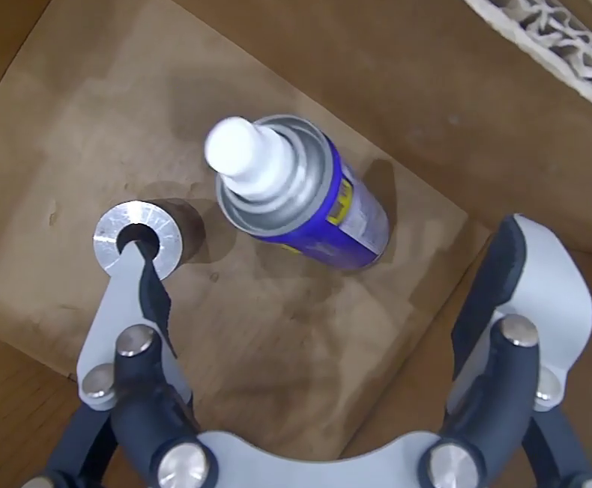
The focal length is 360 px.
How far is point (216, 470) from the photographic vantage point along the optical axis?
0.206ft

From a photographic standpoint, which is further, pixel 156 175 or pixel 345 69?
pixel 156 175

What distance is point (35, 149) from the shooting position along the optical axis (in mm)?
212

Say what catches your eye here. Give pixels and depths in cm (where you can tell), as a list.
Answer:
- short metal cylinder (143, 234)
- upright blue spray can (315, 203): 11.5 cm

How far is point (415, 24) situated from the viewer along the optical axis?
3.11 inches

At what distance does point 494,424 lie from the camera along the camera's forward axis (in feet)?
0.216

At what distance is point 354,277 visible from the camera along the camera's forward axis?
225 millimetres

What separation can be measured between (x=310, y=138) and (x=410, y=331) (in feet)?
0.545

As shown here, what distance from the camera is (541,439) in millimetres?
75

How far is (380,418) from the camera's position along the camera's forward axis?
0.743 ft

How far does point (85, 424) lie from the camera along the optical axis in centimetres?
8.4

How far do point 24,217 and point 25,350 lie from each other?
0.078 m

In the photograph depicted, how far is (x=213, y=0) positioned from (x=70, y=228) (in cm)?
15.0

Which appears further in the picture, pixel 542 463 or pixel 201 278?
pixel 201 278

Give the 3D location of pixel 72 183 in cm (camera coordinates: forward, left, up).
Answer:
(21.6, 12.7, 3.3)

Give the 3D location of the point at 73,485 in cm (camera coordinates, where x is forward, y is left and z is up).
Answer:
(7.6, 4.2, -4.6)

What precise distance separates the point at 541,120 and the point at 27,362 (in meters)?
0.277
